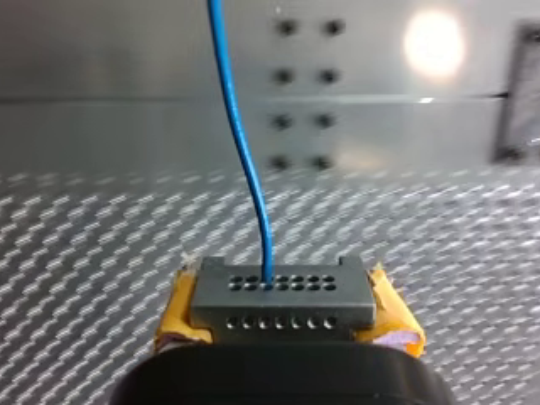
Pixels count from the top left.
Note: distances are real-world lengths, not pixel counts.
The estimated distance from the spot at pixel (12, 127) to the spot at pixel (534, 149) is 37 cm.
From the lens, the spot at pixel (365, 218) is about 39 cm away.
The segment joining the spot at pixel (451, 142) and the spot at pixel (78, 228) has a length of 28 cm.
Relative to the camera, the spot at pixel (78, 228) sits at a depth of 38 cm.
The distance from the camera to the spot at pixel (12, 127) is 35 cm.
Looking through the camera, the spot at pixel (520, 48) is about 35 cm away.
The spot at pixel (534, 149) is at a depth of 37 cm.
